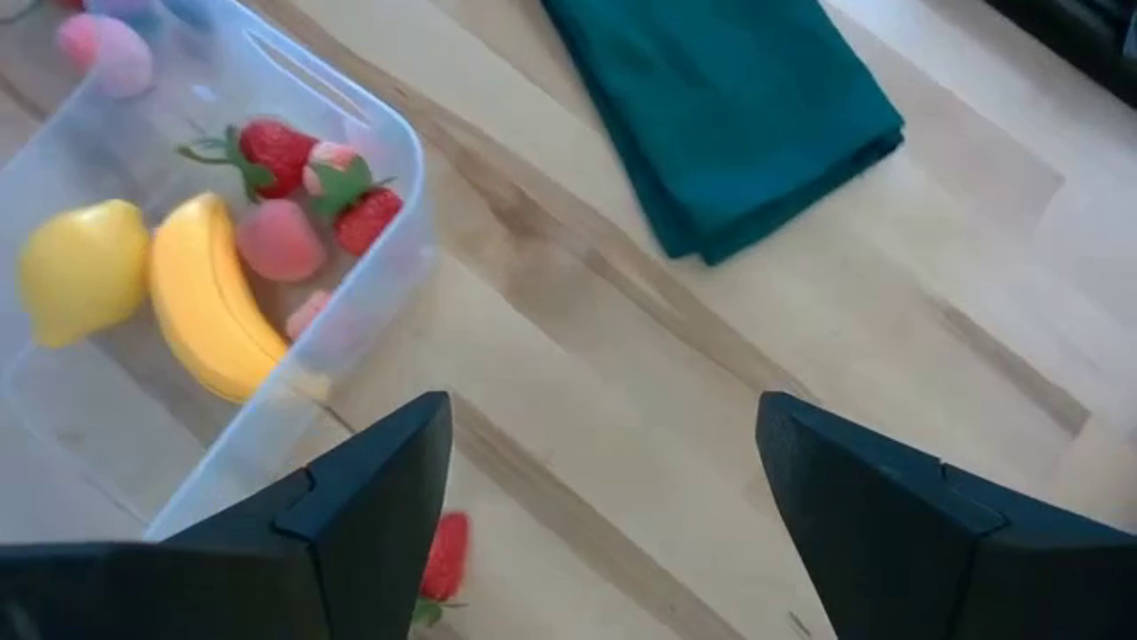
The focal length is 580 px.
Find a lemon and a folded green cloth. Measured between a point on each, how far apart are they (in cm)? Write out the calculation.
Lemon: pixel (75, 267), depth ≈ 21.9 cm
Folded green cloth: pixel (722, 98), depth ≈ 27.0 cm
Difference in the image plane ≈ 27.3 cm
Depth difference = 27.0 − 21.9 = 5.1 cm
Distance = √(difference in the image plane² + depth difference²) = √(27.3² + 5.1²) = 27.8 cm
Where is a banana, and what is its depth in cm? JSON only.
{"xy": [203, 320], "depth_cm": 22.1}
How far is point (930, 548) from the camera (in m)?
0.066
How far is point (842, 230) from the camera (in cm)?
27.1
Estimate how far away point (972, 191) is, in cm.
27.6
